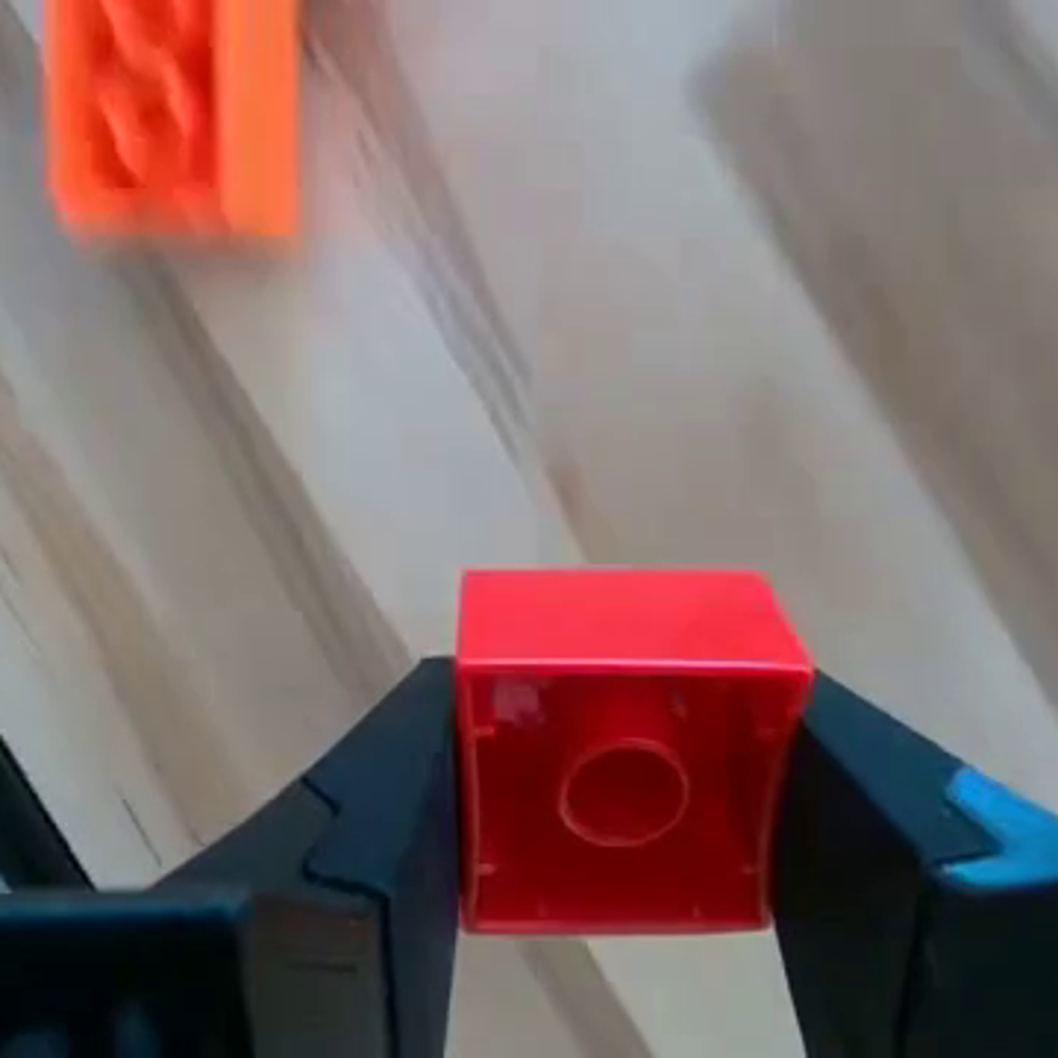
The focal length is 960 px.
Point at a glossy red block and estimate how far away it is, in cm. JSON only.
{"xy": [624, 747], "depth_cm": 8.5}
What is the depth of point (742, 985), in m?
0.162
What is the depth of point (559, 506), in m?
0.154
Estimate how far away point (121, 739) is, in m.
0.188
